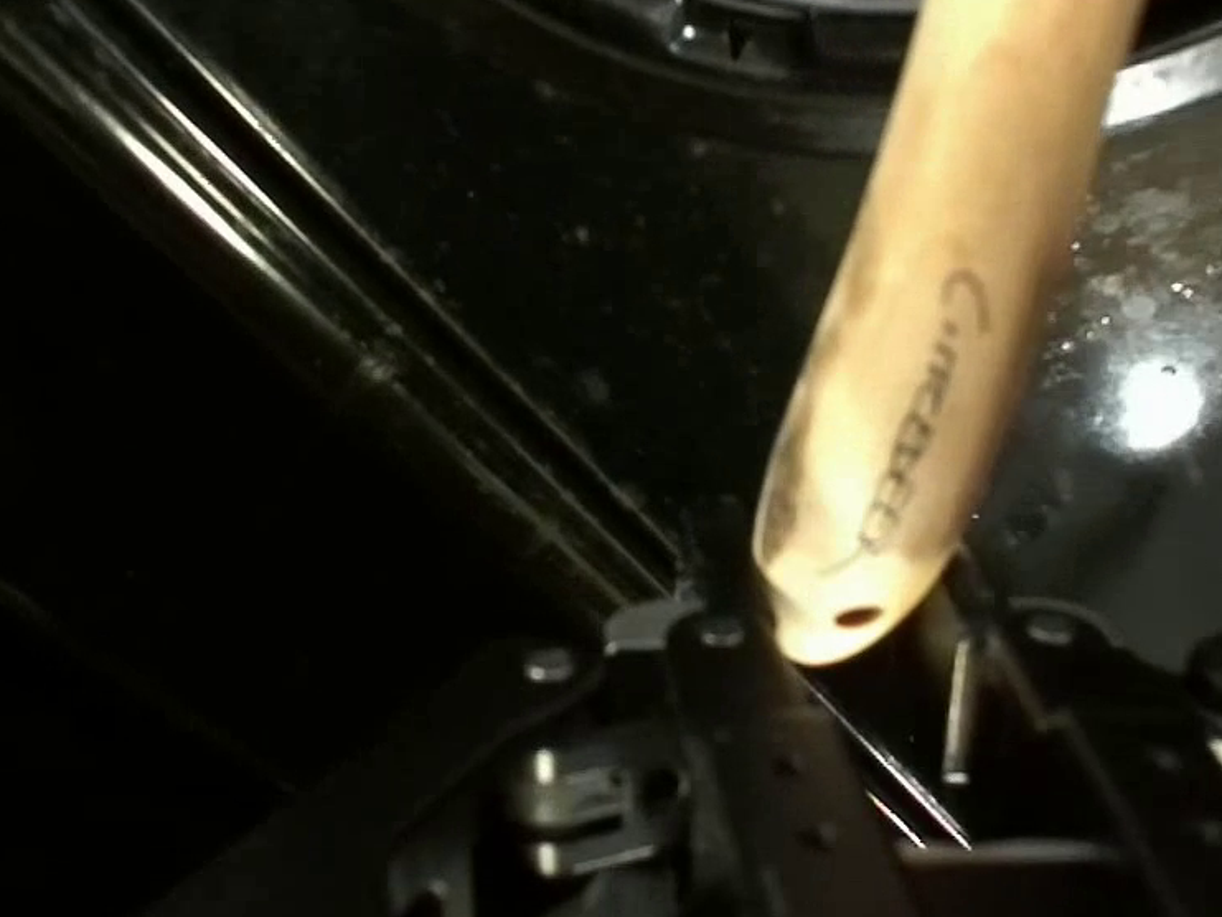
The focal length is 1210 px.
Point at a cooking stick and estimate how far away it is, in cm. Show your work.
Location: (881, 525)
Endpoints: (856, 225), (1054, 288)
Size in pixels = sqrt((1054 - 856)^2 + (288 - 225)^2) = 208 px
Real size ≈ 2.3 cm
Distance from the camera = focal length * real size / size in pixels = 1210 * 2.3 / 208 = 13.4 cm
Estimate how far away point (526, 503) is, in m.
0.283
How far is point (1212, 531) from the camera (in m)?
0.265
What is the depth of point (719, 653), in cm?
12.4
